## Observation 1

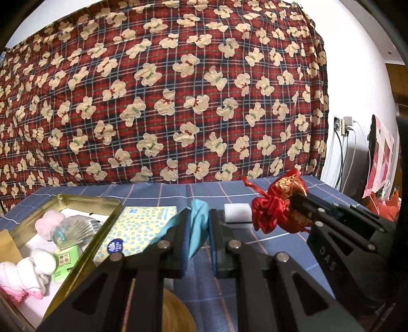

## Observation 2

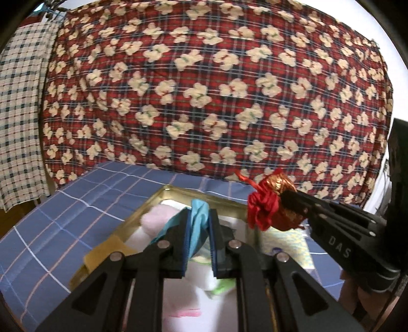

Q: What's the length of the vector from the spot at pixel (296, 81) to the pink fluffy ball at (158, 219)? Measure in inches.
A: ~19.9 inches
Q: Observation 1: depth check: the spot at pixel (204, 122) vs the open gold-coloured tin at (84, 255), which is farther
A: That would be the spot at pixel (204, 122).
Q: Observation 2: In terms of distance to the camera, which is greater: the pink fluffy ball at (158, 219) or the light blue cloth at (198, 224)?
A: My answer is the pink fluffy ball.
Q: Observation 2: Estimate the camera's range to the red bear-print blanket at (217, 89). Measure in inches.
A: It's roughly 15.0 inches from the lens.
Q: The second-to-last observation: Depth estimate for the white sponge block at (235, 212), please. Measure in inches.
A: Estimated at 11.0 inches.
